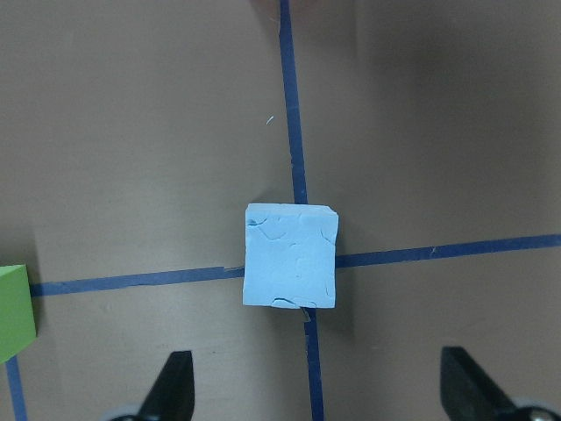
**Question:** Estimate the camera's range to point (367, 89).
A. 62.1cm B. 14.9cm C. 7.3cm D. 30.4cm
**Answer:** D.

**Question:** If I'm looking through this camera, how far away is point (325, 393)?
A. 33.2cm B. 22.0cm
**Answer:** A.

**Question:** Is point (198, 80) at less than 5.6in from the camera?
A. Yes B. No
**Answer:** B.

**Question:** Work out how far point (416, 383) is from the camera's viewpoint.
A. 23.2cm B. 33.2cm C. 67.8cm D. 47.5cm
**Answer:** B.

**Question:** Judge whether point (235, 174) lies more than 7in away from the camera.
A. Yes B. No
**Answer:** A.

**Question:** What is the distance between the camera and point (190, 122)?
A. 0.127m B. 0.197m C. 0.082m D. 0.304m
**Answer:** D.

